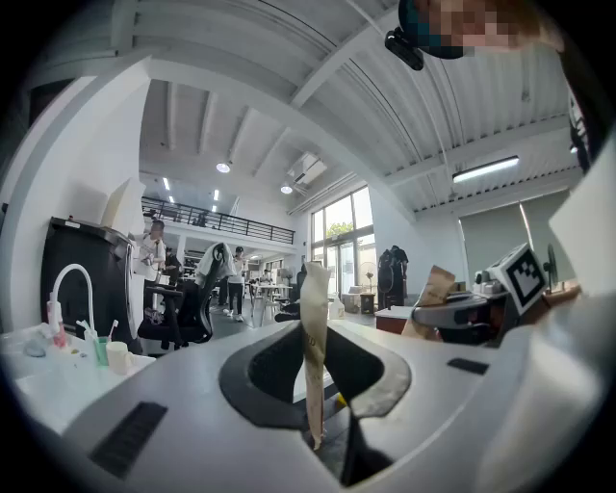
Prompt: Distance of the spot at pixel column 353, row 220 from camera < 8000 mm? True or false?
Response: True.

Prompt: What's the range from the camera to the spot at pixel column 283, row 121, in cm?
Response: Depth: 116.7 cm.

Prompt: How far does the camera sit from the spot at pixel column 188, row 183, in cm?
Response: It's about 501.8 cm away.

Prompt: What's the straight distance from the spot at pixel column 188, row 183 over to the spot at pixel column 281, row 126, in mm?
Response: It comes to 4671 mm.

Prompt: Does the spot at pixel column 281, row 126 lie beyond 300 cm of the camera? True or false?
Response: True.

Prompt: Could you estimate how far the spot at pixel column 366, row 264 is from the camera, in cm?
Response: Looks like 464.0 cm.

